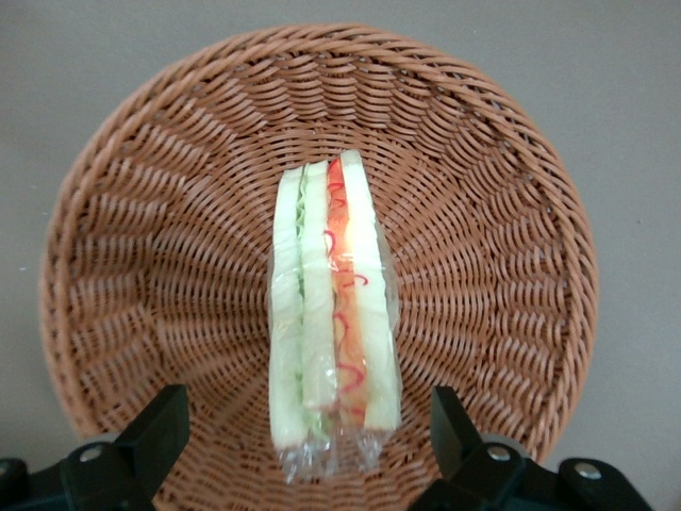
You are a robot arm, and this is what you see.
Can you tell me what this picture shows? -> A plastic-wrapped sandwich with white bread and layered fillings lies in a round brown woven basket on a grey surface, with two black gripper fingers at the bottom edge.
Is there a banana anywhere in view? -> No, there is no banana in view.
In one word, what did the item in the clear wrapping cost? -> Unknown
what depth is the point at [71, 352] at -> 22.0 centimetres
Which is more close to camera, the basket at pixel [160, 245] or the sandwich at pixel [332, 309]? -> The sandwich
